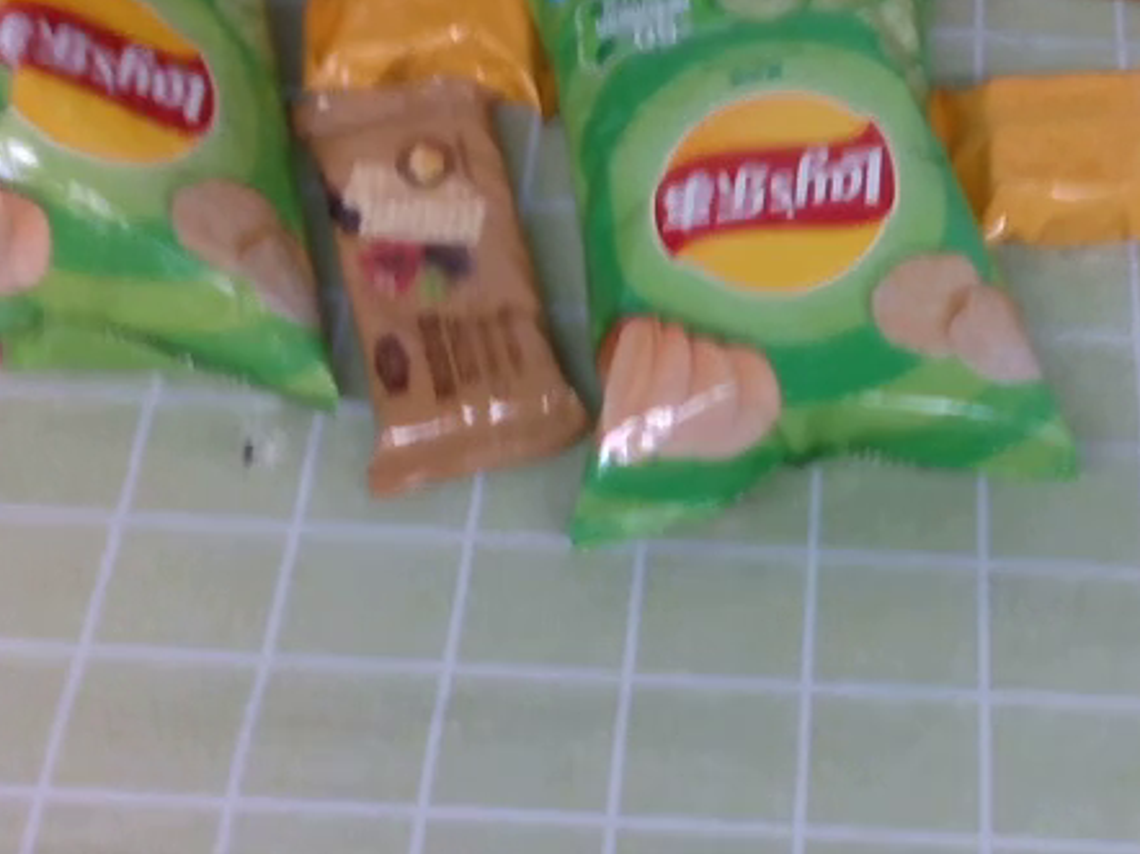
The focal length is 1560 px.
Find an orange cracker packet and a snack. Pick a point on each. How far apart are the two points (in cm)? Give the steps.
Orange cracker packet: pixel (1069, 158), depth ~ 47.3 cm
Snack: pixel (798, 300), depth ~ 41.5 cm
Offset in the image plane ~ 9.6 cm
Depth offset = 47.3 - 41.5 = 5.8 cm
Straight-line distance = sqrt(offset in the image plane**2 + depth offset**2) = sqrt(9.6**2 + 5.8**2) = 11.2 cm
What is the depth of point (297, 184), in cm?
48.3
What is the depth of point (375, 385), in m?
0.436
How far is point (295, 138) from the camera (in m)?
0.489
